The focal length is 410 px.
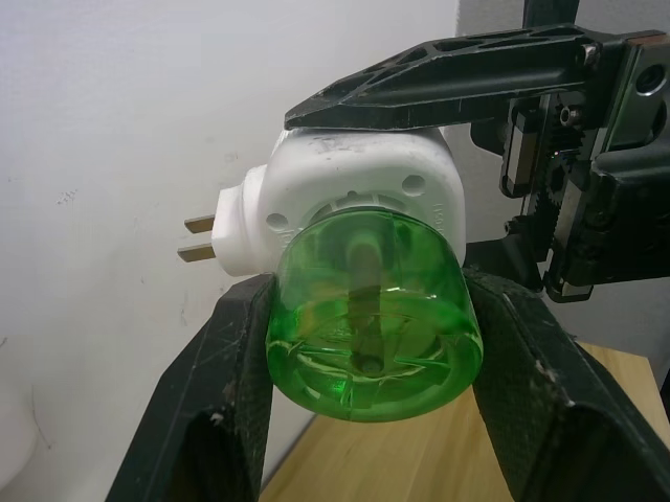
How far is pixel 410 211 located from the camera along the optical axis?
0.094 metres

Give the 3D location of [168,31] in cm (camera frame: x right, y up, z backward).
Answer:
(-10.4, 13.6, -25.4)

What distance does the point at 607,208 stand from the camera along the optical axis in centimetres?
9.7

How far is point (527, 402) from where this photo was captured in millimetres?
65

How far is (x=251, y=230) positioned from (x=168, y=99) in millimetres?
200

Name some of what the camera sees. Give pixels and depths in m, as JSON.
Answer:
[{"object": "green liquid bottle", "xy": [369, 315], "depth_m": 0.076}]

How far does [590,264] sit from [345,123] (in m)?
0.074

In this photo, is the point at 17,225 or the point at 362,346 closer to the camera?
the point at 362,346

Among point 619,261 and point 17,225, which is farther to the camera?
point 17,225

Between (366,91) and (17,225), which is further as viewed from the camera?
(17,225)

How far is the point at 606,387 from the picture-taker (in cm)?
6.0

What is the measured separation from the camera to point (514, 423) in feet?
0.223

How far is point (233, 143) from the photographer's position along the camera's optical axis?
32.1 centimetres

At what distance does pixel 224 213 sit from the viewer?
115mm

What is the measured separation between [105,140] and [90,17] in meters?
0.062

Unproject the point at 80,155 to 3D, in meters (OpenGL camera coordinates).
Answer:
(-0.135, 0.050, -0.216)

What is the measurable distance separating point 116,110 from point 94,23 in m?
0.043

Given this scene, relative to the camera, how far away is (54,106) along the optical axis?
0.662 feet
